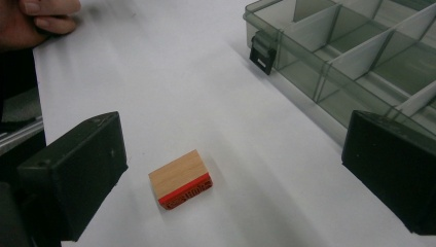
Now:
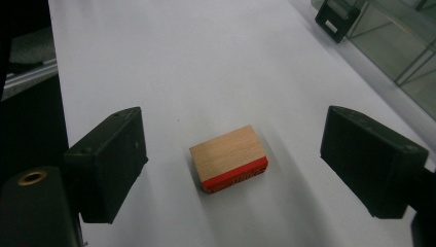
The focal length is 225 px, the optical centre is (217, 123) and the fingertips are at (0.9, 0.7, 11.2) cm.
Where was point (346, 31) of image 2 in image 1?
[270, 66]
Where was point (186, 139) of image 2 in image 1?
[149, 167]
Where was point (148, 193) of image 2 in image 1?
[118, 216]
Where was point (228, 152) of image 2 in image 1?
[178, 173]
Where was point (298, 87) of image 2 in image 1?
[238, 114]
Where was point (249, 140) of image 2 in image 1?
[194, 161]
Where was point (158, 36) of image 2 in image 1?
[126, 86]
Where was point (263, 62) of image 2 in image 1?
[210, 97]
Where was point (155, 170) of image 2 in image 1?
[124, 196]
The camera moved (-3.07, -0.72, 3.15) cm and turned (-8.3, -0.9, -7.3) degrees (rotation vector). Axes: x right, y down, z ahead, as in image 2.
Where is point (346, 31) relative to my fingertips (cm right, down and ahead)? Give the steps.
Match in image 1: (270, 66)
Lens distortion: small
With the camera's turn undone = (270, 66) rotated by (8.3, 0.9, 7.3) degrees = (286, 37)
Shift in x = 286 − 346 = -60 px
Pixels from centre = 286 − 217 = 69 px
Depth = (focal length × move right − pixels from centre × move ahead) / shift = (225 × (-3.07) − 69 × 3.15) / (-60) = (-690.75 − 217.35) / (-60) = -908.1 / (-60) = 15.1 cm
Right of the camera = (x − centre x) × depth / focal length = (346 − 217) × 15.1 / 225 = 8.7 cm
Down from the camera = (y − centre y) × depth / focal length = (31 − 123) × 15.1 / 225 = -6.2 cm
From the fingertips = (right, down, depth) − fingertips = (8.7, -6.2, 15.1) − (0.9, 0.7, 11.2) = (7.8, -6.9, 3.9) cm
Is that point where the fingertips would close? no
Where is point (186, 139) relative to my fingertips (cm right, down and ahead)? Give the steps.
Match in image 1: (149, 167)
Lens distortion: small
With the camera's turn undone = (149, 167) rotated by (8.3, 0.9, 7.3) degrees = (151, 125)
Shift in x = 151 − 186 = -35 px
Pixels from centre = 151 − 217 = -66 px
Depth = (focal length × move right − pixels from centre × move ahead) / shift = (225 × (-3.07) − (-66) × 3.15) / (-35) = (-690.75 − (-207.9)) / (-35) = -482.85 / (-35) = 13.8 cm
Right of the camera = (x − centre x) × depth / focal length = (186 − 217) × 13.8 / 225 = -1.9 cm
Down from the camera = (y − centre y) × depth / focal length = (139 − 123) × 13.8 / 225 = 1.0 cm
From the fingertips = (right, down, depth) − fingertips = (-1.9, 1.0, 13.8) − (0.9, 0.7, 11.2) = (-2.8, 0.3, 2.6) cm
Is that point where the fingertips would close? no
